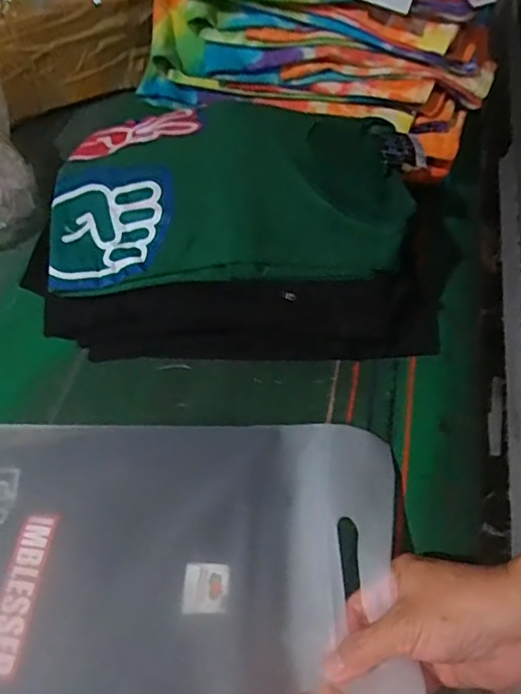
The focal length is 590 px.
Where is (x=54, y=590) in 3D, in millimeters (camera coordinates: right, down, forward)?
(-129, 154, 362)

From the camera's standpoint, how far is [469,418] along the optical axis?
0.472 metres

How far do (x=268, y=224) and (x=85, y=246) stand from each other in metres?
0.147

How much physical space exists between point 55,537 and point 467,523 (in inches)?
11.29

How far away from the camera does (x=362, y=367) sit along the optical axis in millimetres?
494

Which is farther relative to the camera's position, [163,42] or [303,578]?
[163,42]

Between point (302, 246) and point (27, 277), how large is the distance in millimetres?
225

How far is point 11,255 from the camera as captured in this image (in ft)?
1.926

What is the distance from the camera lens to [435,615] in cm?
30.5

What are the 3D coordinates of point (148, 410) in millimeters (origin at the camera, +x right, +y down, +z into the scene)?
(-90, 53, 474)

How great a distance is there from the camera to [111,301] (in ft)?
1.512

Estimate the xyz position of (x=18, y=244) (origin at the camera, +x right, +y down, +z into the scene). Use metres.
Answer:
(-0.239, -0.100, 0.595)

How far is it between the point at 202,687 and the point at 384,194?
0.371 m

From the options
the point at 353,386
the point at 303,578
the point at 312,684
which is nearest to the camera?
the point at 312,684

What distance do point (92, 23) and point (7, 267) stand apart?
31.9cm

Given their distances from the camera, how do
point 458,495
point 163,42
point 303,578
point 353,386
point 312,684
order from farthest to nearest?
point 163,42, point 353,386, point 458,495, point 303,578, point 312,684

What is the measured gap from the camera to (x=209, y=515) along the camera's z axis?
0.393 metres

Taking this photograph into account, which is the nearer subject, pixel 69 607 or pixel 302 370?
pixel 69 607

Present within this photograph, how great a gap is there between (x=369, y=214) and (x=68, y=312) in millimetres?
246

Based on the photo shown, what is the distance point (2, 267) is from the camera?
22.81 inches

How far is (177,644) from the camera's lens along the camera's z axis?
13.48 inches

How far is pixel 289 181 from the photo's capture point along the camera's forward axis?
45.9cm

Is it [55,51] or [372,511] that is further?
[55,51]
